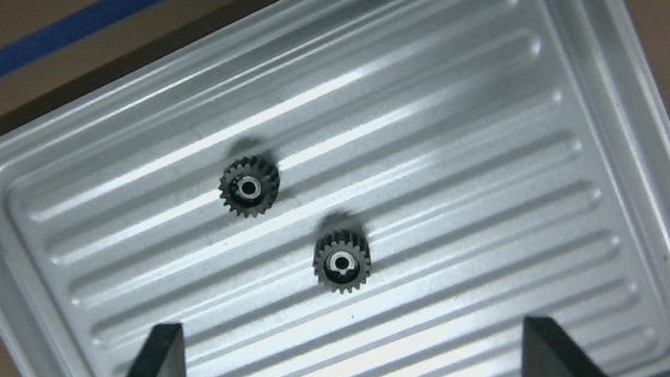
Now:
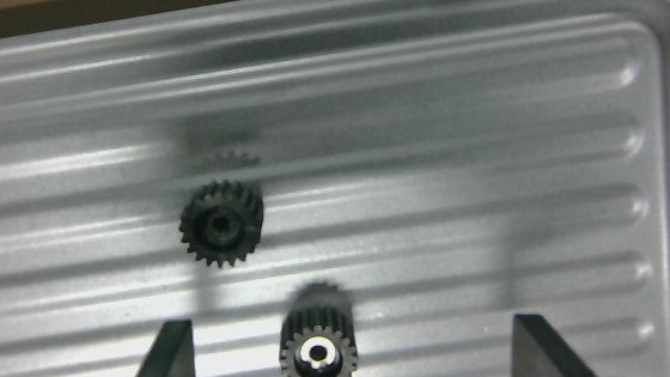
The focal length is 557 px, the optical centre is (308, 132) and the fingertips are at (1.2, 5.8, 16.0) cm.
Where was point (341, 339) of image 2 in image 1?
[353, 247]
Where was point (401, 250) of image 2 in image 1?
[384, 175]
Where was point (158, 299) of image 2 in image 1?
[223, 253]
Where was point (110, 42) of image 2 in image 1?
[144, 82]
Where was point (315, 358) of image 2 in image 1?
[341, 267]
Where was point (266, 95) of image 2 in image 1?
[256, 90]
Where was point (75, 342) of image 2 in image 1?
[175, 298]
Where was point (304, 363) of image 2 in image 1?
[334, 272]
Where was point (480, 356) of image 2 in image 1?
[468, 240]
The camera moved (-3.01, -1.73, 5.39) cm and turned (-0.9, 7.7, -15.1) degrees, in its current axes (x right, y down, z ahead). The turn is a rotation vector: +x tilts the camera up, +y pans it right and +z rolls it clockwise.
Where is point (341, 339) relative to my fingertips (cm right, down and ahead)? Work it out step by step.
In image 1: (353, 247)
Lens distortion: small
Without the rotation = (353, 247) rotated by (0.9, -7.7, 15.1) degrees = (249, 236)
Parallax in y = 236 - 339 = -103 px
Pixels from centre = 236 - 132 = 104 px
Depth = (focal length * move down - pixels from centre * move ahead) / parallax = (557 * (-1.73) - 104 * 5.39) / (-103) = (-963.61 - 560.56) / (-103) = -1524.17 / (-103) = 14.8 cm
Right of the camera = (x - centre x) * depth / focal length = (341 - 308) * 14.8 / 557 = 0.9 cm
Down from the camera = (y - centre y) * depth / focal length = (339 - 132) * 14.8 / 557 = 5.5 cm
From the fingertips = (right, down, depth) - fingertips = (0.9, 5.5, 14.8) - (1.2, 5.8, 16.0) = (-0.3, -0.3, -1.2) cm
Would the fingertips close on that exact spot? yes
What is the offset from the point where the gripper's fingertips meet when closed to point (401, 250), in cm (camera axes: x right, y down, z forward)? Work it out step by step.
In image 1: (384, 175)
Lens distortion: small
Without the rotation = (384, 175) rotated by (0.9, -7.7, 15.1) degrees = (297, 174)
Parallax in x = 297 - 401 = -104 px
Pixels from centre = 297 - 308 = -11 px
Depth = (focal length * move right - pixels from centre * move ahead) / parallax = (557 * (-3.01) - (-11) * 5.39) / (-104) = (-1676.57 - (-59.29)) / (-104) = -1617.28 / (-104) = 15.6 cm
Right of the camera = (x - centre x) * depth / focal length = (401 - 308) * 15.6 / 557 = 2.6 cm
Down from the camera = (y - centre y) * depth / focal length = (250 - 132) * 15.6 / 557 = 3.3 cm
From the fingertips = (right, down, depth) - fingertips = (2.6, 3.3, 15.6) - (1.2, 5.8, 16.0) = (1.4, -2.5, -0.4) cm
Would the fingertips close on that exact spot? no
